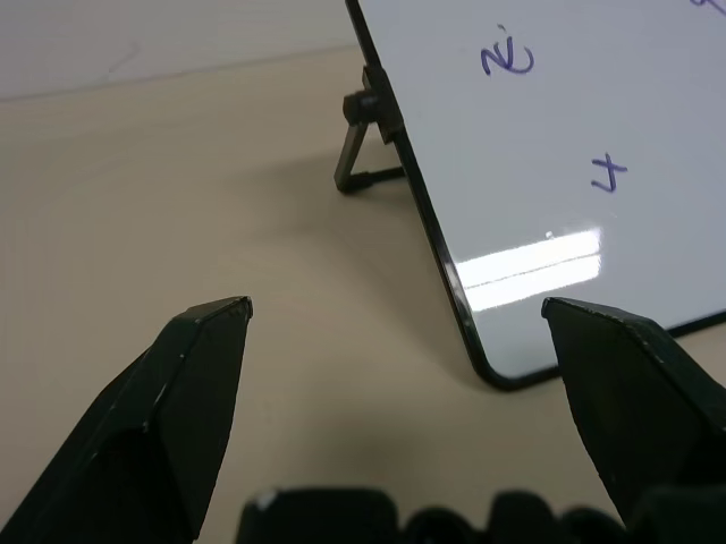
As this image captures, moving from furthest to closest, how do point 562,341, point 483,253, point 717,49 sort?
1. point 717,49
2. point 483,253
3. point 562,341

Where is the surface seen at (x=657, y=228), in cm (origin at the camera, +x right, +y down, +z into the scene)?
(11.9, -1.9, 17.8)

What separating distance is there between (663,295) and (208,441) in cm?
17.2

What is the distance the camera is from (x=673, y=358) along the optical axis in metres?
0.068

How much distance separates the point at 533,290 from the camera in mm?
167

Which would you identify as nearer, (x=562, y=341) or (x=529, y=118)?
(x=562, y=341)

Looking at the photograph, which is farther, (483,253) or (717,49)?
(717,49)

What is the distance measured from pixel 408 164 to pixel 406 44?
5.8cm

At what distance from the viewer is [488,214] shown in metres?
0.173

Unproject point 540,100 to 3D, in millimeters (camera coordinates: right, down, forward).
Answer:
(76, -75, 190)

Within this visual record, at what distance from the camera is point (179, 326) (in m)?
0.075

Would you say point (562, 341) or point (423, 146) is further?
point (423, 146)

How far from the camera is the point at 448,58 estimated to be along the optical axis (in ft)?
0.628

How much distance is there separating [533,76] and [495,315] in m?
0.109

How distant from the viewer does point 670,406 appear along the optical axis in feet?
0.212

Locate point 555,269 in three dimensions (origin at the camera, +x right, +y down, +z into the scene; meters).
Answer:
(0.073, -0.002, 0.170)

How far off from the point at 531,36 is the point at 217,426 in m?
0.206

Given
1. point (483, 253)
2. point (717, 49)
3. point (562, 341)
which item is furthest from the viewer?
point (717, 49)

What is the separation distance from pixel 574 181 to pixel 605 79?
55 mm

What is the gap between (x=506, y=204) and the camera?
17.5 centimetres

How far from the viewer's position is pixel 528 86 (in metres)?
0.191

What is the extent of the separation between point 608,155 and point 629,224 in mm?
31

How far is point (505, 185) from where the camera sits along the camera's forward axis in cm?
17.8
